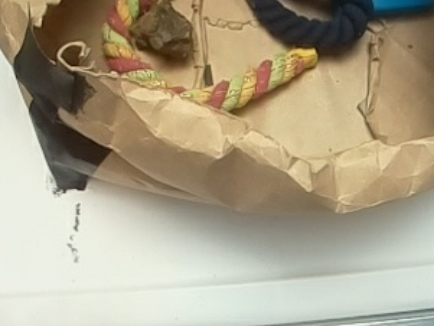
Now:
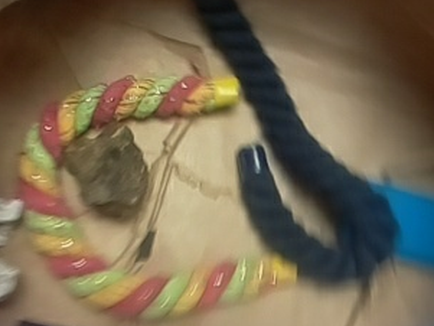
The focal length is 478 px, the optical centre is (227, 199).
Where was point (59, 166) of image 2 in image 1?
[131, 41]
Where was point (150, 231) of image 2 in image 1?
[206, 64]
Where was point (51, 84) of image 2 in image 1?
out of view
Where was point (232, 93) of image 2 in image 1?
out of view
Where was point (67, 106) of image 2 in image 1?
[120, 1]
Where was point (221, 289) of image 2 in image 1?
[267, 77]
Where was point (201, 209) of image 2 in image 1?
[234, 39]
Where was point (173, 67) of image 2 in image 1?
out of view
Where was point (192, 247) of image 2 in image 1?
[238, 65]
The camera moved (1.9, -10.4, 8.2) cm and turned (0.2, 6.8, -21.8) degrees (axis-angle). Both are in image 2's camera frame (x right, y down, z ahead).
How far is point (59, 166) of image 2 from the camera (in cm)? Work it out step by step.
In image 1: (131, 41)
Lens distortion: small
With the camera's turn undone = (131, 41) rotated by (-0.2, -6.8, 21.8) degrees = (140, 3)
Parallax in y = 3 − 166 = -163 px
Pixels from centre = 3 − 199 = -196 px
Depth = (focal length × move down − pixels from centre × move ahead) ÷ parallax = (478 × (-10.4) − (-196) × 8.2) ÷ (-163) = (-4971.2 − (-1607.2)) ÷ (-163) = -3364 ÷ (-163) = 20.6 cm
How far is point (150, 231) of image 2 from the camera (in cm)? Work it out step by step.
In image 1: (206, 64)
Lens distortion: small
With the camera's turn undone = (206, 64) rotated by (-0.2, -6.8, 21.8) degrees = (202, 56)
Parallax in y = 56 − 231 = -175 px
Pixels from centre = 56 − 199 = -143 px
Depth = (focal length × move down − pixels from centre × move ahead) ÷ parallax = (478 × (-10.4) − (-143) × 8.2) ÷ (-175) = (-4971.2 − (-1172.6)) ÷ (-175) = -3798.6 ÷ (-175) = 21.7 cm
